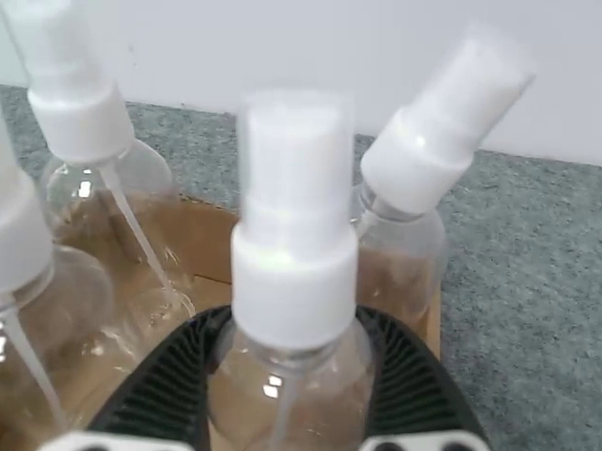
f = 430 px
ok so point (235, 114) and point (399, 356), which one is further away from the camera in this shot
A) point (235, 114) B) point (399, 356)
A
Roughly how much farther back than point (407, 416) is point (358, 64)?
A) 461 mm B) 2205 mm C) 1008 mm D) 211 mm
D
Is point (383, 367) at a shallower depth than point (161, 123)?
A) Yes B) No
A
How far from the camera would you say point (6, 99) is?
A) 336 mm B) 177 mm
A
what's the real distance point (161, 123) to point (407, 416)
A) 293 mm B) 431 mm
A
